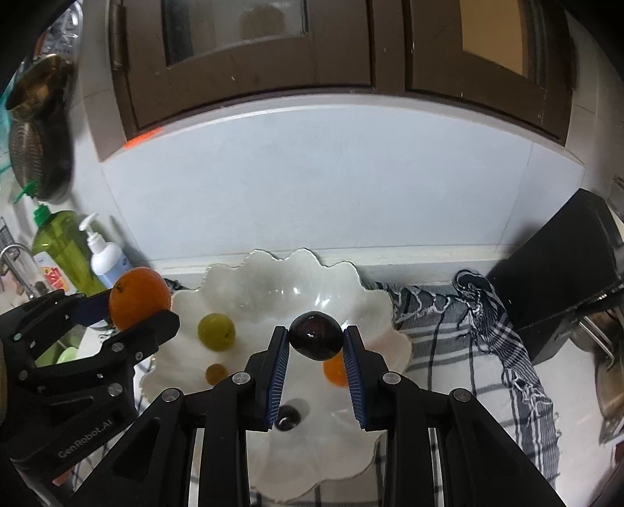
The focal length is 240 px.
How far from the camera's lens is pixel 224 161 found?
0.236 metres

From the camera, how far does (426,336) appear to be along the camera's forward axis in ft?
0.938

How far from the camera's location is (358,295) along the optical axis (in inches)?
10.93

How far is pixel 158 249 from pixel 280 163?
0.802 ft

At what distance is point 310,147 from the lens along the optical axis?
0.753 feet

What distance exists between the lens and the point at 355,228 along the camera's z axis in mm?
305

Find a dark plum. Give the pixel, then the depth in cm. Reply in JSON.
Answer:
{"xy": [315, 336], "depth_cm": 11.6}

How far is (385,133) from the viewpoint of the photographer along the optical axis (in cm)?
21.6

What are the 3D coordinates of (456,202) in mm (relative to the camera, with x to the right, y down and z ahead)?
(185, -87, 269)

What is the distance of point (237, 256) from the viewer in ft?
1.104

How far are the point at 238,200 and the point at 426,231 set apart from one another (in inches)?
9.92

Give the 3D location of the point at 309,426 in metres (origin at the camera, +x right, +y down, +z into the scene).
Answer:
(-0.006, 0.165, 0.212)

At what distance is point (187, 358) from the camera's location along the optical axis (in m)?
0.255

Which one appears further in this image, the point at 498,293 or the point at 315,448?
the point at 498,293

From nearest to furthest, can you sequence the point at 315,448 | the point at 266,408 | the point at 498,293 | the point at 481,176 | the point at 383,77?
the point at 266,408 < the point at 315,448 < the point at 383,77 < the point at 481,176 < the point at 498,293

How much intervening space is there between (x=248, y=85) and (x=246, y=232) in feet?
0.648

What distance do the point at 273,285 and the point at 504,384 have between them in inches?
13.68

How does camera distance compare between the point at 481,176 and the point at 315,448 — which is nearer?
the point at 315,448
